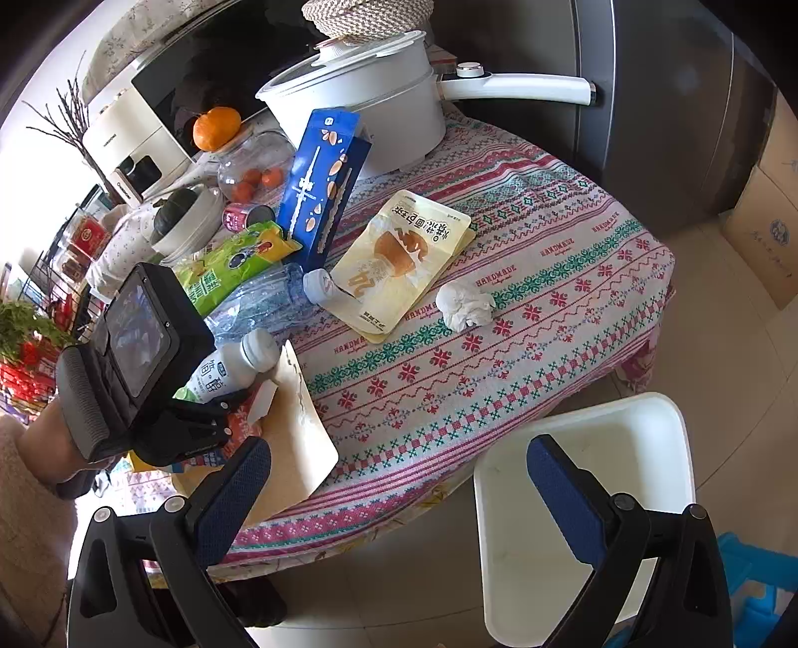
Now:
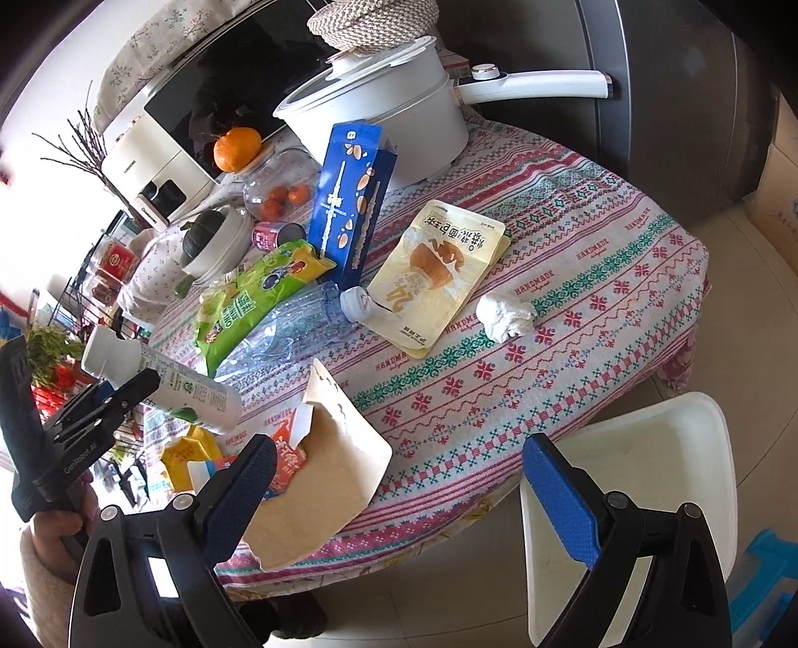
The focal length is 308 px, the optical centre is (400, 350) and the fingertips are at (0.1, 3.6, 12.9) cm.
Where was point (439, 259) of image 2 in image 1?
[403, 248]
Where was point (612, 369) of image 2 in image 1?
[569, 363]
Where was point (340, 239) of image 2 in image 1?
[308, 222]
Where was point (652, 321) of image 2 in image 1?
[612, 320]
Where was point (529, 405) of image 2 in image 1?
[484, 394]
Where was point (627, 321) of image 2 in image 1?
[586, 318]
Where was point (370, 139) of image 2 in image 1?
[346, 126]
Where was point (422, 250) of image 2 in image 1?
[387, 238]
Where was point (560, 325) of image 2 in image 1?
[519, 318]
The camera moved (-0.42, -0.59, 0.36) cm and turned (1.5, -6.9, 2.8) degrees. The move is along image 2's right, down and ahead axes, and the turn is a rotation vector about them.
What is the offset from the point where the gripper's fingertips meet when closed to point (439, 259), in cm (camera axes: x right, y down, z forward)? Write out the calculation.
Same point in image 1: (403, 248)
Lens distortion: small
Corrected for the turn = (403, 248) rotated by (-1.5, 6.9, -2.8) degrees = (435, 255)
Parallax in x = 435 - 439 = -4 px, too small to triangulate
Estimated depth ~ 28.4 cm
Right of the camera ~ 3.7 cm
Down from the camera ~ -8.7 cm
Offset = (right, down, depth) - fingertips = (3.7, -8.7, 28.4) - (0.1, 3.6, 12.9) = (3.6, -12.3, 15.5) cm
Is that point where the fingertips would close? no
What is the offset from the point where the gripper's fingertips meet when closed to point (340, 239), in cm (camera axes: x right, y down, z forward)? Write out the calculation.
Same point in image 1: (308, 222)
Lens distortion: small
Corrected for the turn = (308, 222) rotated by (-1.5, 6.9, -2.8) degrees = (342, 238)
Parallax in x = 342 - 340 = 2 px, too small to triangulate
Estimated depth ~ 29.4 cm
Right of the camera ~ -6.1 cm
Down from the camera ~ -11.4 cm
Offset = (right, down, depth) - fingertips = (-6.1, -11.4, 29.4) - (0.1, 3.6, 12.9) = (-6.2, -15.0, 16.5) cm
Is that point where the fingertips would close? no
